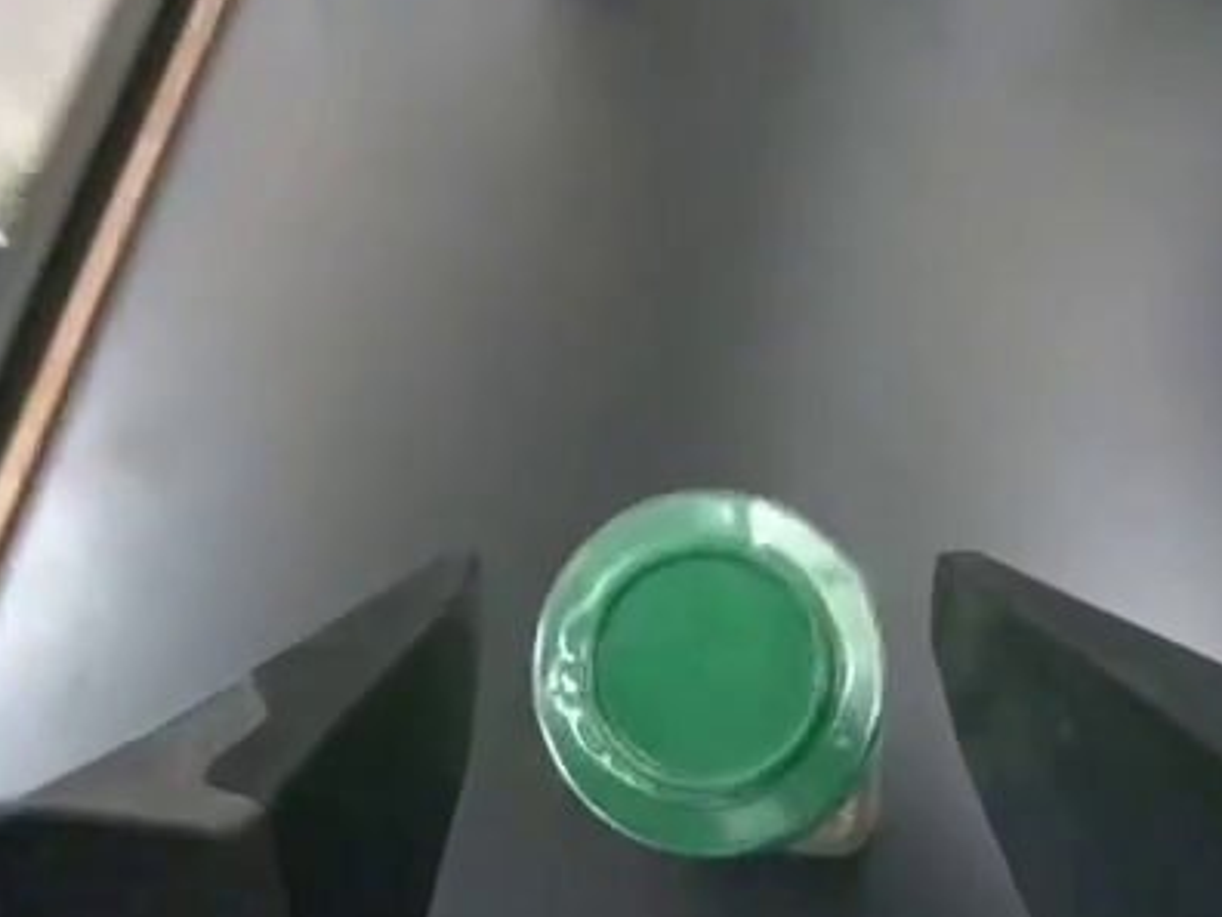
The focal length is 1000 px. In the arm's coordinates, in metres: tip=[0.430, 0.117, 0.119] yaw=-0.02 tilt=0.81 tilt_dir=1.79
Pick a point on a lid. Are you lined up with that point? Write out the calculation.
Lid: at (702, 671)
Spot straight below the gripper: (732, 621)
Gap right in the picture: about -0.004 m
Gap up in the picture: about -0.005 m
Picture right, in the arm's axes = (cos(yaw), sin(yaw)) = (cos(-0.02), sin(-0.02)) = (1.000, -0.020)
Picture up, in the arm's axes = (-sin(yaw), cos(yaw)) = (0.020, 1.000)
Move = gap right * picture right + gap up * picture up = -0.004 * (1.000, -0.020) + (-0.005) * (0.020, 1.000) = (-0.004, -0.005) m
Target = tip + move = (0.430, 0.117) + (-0.004, -0.005) = (0.426, 0.112) m
Length of the move = sqrt((-0.004)^2 + (-0.005)^2) = 0.006 m
Lined up (within 0.02 m)? 0.006 < 0.02, so yes
